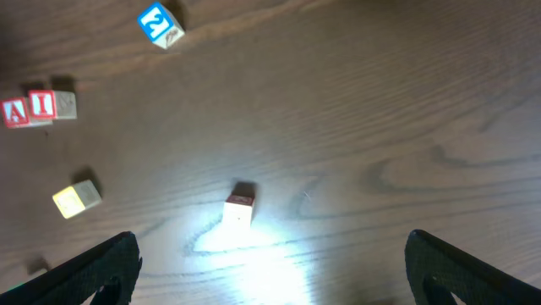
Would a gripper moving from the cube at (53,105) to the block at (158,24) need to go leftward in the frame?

No.

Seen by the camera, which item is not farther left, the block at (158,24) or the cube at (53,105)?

The block.

